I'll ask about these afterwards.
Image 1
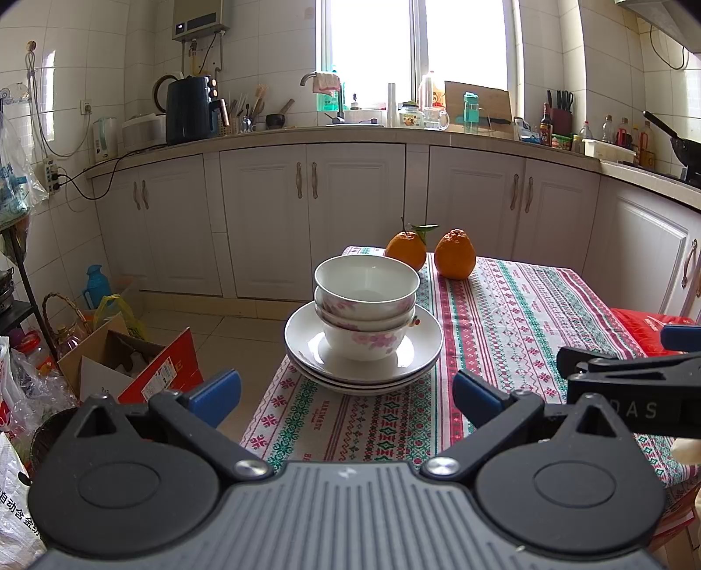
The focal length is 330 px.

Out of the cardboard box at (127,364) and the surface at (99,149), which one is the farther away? surface at (99,149)
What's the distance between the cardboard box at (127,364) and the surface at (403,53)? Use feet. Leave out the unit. 6.3
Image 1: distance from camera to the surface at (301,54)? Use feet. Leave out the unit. 4.4
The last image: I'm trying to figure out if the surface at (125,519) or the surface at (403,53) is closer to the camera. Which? surface at (125,519)
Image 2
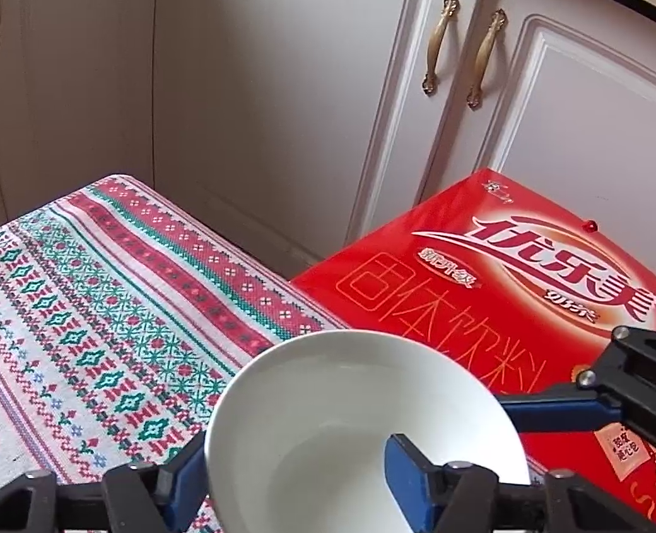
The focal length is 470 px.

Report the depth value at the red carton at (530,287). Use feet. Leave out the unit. 1.1
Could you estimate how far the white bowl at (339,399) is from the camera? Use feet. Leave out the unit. 0.6
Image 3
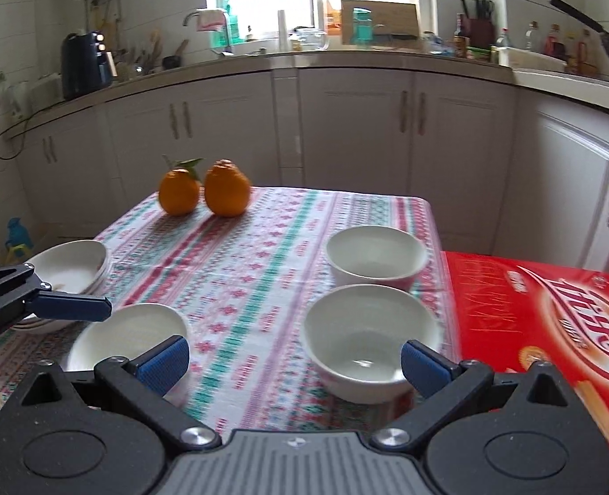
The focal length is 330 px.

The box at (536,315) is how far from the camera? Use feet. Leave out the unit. 1.0
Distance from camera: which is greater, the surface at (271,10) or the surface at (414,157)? surface at (271,10)
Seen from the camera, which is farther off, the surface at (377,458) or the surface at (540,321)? surface at (540,321)
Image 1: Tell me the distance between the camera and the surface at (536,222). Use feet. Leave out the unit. 3.7
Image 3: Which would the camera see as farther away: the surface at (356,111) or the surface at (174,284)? surface at (356,111)
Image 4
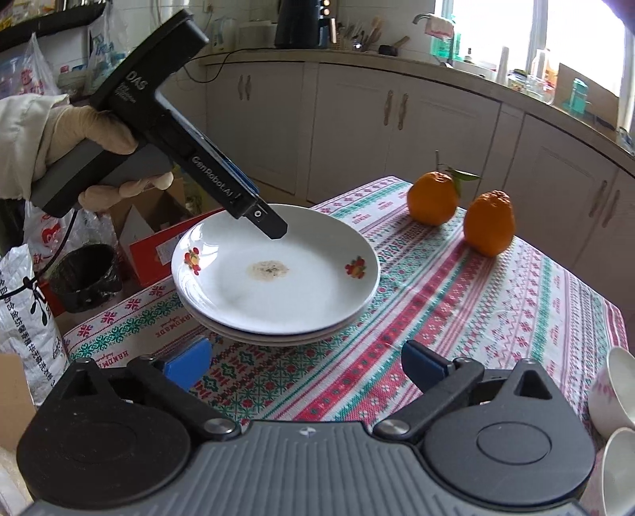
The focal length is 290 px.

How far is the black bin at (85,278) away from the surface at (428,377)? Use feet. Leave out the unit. 3.4
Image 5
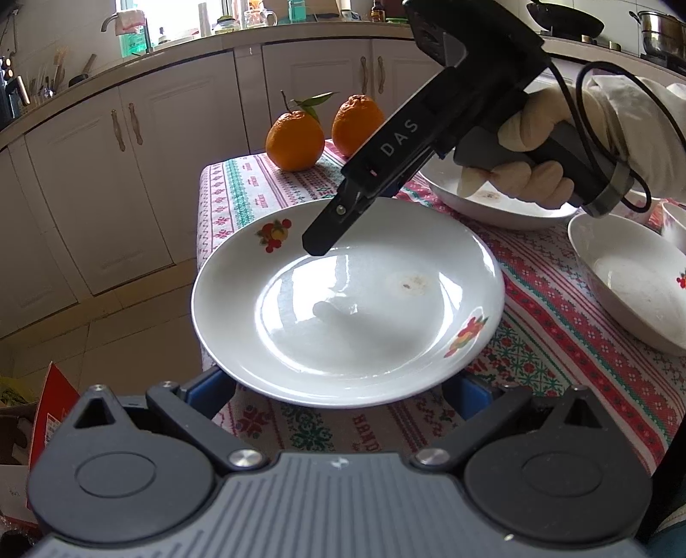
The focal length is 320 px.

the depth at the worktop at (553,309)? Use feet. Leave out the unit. 0.6
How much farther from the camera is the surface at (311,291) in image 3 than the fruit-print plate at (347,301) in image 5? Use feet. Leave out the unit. 0.6
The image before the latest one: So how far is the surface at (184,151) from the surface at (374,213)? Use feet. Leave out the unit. 1.0
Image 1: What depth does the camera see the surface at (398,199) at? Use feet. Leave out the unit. 3.9
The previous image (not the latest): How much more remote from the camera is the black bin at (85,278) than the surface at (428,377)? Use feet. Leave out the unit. 2.3
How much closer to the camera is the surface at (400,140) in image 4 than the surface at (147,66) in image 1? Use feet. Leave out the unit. 1.1
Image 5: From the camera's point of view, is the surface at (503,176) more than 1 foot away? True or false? false
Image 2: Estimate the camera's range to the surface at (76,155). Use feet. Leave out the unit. 2.8
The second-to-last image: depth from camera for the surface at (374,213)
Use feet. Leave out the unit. 1.4
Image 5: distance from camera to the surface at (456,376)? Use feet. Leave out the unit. 0.4
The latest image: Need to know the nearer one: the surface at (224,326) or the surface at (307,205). surface at (224,326)
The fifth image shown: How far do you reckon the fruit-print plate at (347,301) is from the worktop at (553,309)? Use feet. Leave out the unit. 0.5
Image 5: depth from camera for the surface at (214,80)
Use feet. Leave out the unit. 2.5
